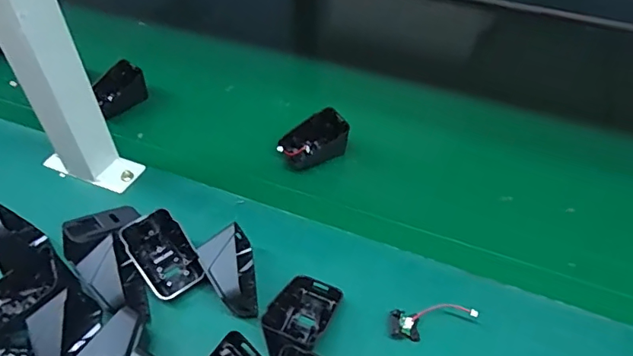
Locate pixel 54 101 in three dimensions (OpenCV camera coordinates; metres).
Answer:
(-0.241, -0.070, 0.453)

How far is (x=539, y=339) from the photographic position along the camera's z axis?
0.374 metres

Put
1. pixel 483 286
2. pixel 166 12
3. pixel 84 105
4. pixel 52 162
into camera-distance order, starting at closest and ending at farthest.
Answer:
pixel 483 286
pixel 84 105
pixel 52 162
pixel 166 12

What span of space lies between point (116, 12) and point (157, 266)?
0.790 metres

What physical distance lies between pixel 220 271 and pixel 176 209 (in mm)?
131

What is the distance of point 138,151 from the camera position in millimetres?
566

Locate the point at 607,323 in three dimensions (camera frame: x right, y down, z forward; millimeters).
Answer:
(226, 113, 382)

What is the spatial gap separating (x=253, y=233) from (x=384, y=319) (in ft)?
0.477

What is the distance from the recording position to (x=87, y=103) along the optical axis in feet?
1.539

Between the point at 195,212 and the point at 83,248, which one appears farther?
the point at 195,212

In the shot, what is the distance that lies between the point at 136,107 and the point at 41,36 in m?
0.208

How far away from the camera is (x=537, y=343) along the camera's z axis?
0.372 metres

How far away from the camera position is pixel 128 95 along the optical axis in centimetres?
60.2

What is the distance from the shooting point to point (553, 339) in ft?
1.223

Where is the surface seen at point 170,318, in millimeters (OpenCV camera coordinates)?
(-120, 115, 403)

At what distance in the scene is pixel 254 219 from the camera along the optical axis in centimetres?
47.6

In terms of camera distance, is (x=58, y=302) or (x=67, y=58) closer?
(x=58, y=302)

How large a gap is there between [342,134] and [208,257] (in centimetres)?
19.5

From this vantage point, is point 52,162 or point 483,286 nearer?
point 483,286

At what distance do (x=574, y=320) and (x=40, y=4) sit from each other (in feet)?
1.606

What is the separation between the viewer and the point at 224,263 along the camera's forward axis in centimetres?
39.3

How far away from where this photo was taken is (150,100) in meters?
0.619

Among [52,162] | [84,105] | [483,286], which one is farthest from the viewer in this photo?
[52,162]
